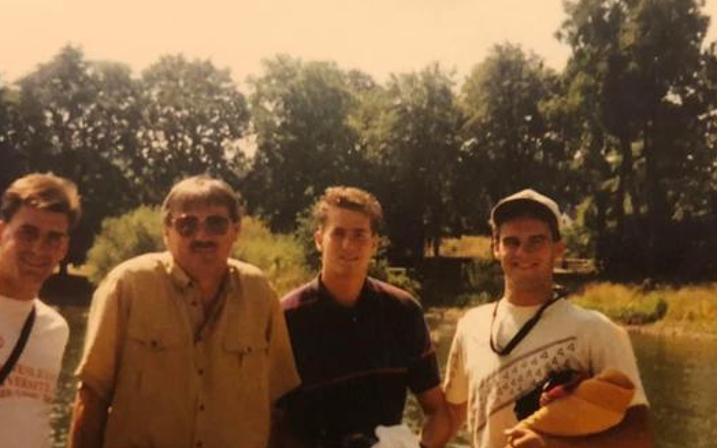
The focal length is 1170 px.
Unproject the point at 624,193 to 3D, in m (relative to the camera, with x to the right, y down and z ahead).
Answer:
(15.67, -1.75, 69.92)

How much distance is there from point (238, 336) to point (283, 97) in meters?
75.0

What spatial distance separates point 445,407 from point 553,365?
606 millimetres

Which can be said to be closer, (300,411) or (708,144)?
(300,411)

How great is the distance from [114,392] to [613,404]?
1.69m

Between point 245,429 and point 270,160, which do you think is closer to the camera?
point 245,429

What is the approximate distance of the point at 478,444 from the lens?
4353 millimetres

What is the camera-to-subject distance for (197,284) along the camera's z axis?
4.13 metres

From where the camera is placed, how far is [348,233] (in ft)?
14.8

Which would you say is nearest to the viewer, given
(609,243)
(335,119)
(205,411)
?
(205,411)

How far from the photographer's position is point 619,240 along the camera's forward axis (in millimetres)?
64679

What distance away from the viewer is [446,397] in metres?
4.63

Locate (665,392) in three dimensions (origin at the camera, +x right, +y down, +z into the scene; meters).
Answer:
(9.15, 5.02, 35.13)

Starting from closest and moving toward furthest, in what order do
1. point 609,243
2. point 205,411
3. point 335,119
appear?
point 205,411
point 609,243
point 335,119

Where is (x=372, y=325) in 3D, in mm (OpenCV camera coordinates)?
(55, 389, 4493)

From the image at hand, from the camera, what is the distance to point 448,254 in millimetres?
74008

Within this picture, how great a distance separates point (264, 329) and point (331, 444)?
20.1 inches

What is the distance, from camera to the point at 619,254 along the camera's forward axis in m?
63.9

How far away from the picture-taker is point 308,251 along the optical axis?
57.8 m

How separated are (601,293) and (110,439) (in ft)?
176

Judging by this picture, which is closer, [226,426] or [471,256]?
[226,426]

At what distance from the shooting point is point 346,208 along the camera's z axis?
180 inches

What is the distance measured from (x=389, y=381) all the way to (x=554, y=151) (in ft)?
232
